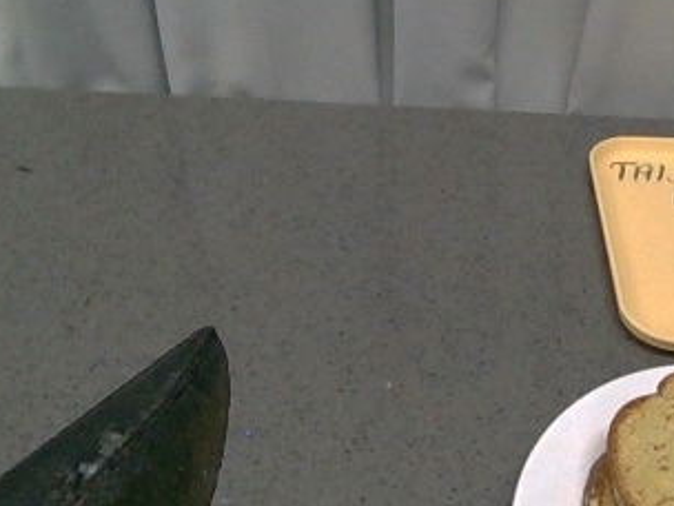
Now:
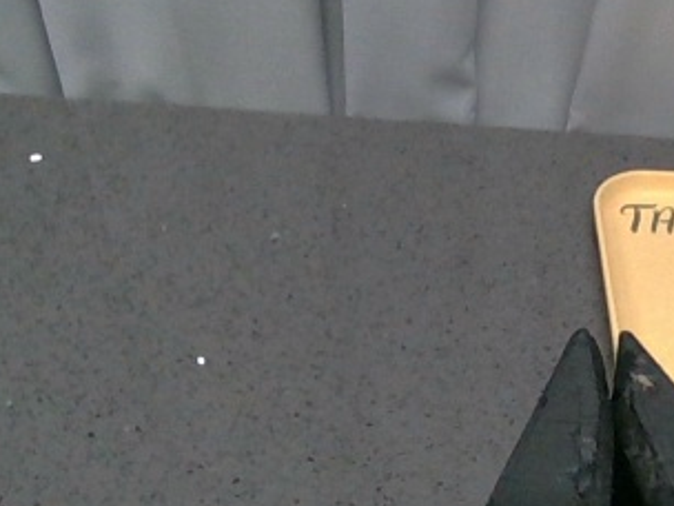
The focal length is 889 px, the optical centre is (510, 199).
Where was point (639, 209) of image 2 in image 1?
[624, 165]
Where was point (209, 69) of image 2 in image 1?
[287, 69]
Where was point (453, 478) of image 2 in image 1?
[495, 330]
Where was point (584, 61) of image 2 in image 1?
[579, 55]
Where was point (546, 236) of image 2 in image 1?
[554, 183]
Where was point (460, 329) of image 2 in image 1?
[493, 243]
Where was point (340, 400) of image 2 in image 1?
[410, 286]
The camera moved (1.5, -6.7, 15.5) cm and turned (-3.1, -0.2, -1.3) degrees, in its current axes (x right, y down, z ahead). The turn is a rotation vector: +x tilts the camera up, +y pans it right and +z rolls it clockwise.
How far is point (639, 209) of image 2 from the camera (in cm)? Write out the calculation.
Match in image 1: (624, 165)
Lens distortion: small
Corrected for the turn = (624, 165) rotated by (3.1, 0.2, 1.3) degrees = (629, 119)
Shift in y = 119 - 209 = -90 px
Pixels from centre = 119 - 199 = -80 px
Depth = (focal length × move down - pixels from centre × move ahead) / shift = (889 × (-6.7) - (-80) × 15.5) / (-90) = (-5956.3 - (-1240)) / (-90) = -4716.3 / (-90) = 52.4 cm
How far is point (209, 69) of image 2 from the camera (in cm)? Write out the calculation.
Match in image 1: (287, 69)
Lens distortion: small
Corrected for the turn = (287, 69) rotated by (3.1, 0.2, 1.3) degrees = (292, 15)
Shift in x = 292 - 209 = 83 px
Pixels from centre = 292 - 510 = -218 px
Depth = (focal length × move right - pixels from centre × move ahead) / shift = (889 × 1.5 - (-218) × 15.5) / 83 = (1333.5 - (-3379)) / 83 = 4712.5 / 83 = 56.8 cm
